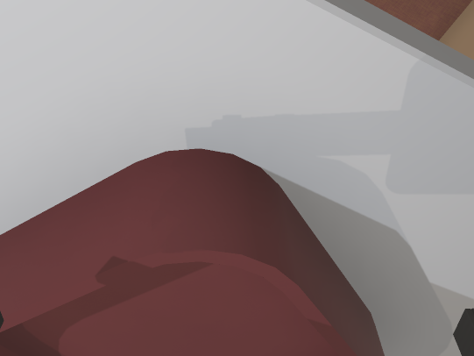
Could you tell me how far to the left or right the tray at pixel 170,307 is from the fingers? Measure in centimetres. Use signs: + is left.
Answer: 2.7
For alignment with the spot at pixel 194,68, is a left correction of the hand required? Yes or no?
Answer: yes
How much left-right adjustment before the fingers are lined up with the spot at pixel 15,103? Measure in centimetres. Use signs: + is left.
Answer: 7.2
